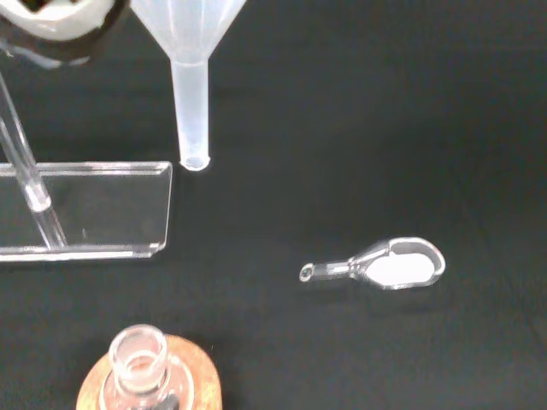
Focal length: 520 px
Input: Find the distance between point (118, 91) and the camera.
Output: 533 mm.
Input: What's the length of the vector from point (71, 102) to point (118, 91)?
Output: 46 mm.
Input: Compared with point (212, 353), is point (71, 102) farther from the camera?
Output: Yep.
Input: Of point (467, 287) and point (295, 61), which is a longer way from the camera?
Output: Point (295, 61).
